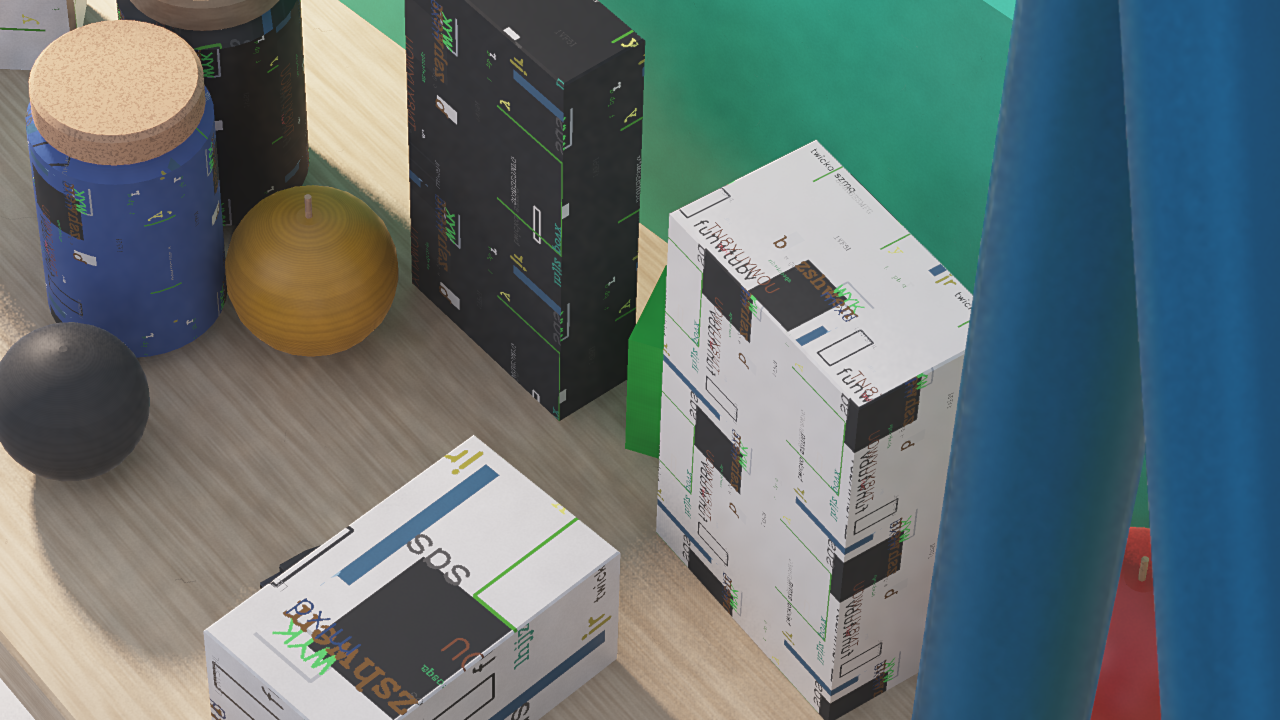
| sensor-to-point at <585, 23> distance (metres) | 1.39 |
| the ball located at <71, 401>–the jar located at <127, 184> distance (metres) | 0.08 |
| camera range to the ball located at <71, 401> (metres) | 1.44 |
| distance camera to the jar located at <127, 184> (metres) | 1.44 |
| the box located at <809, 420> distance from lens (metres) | 1.32 |
